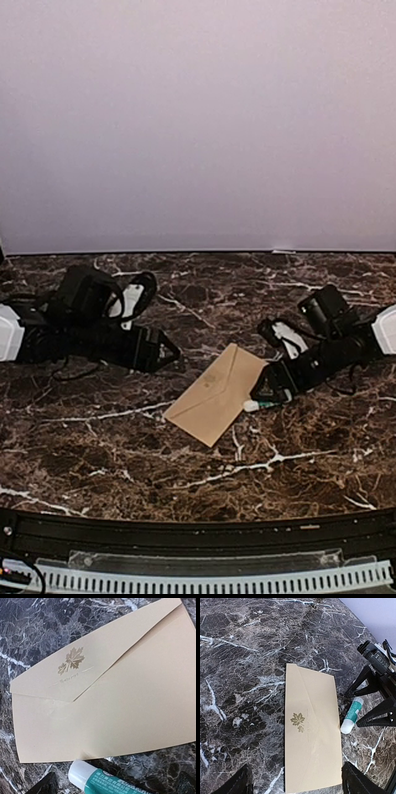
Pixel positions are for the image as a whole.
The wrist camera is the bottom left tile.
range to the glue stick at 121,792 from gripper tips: 12mm
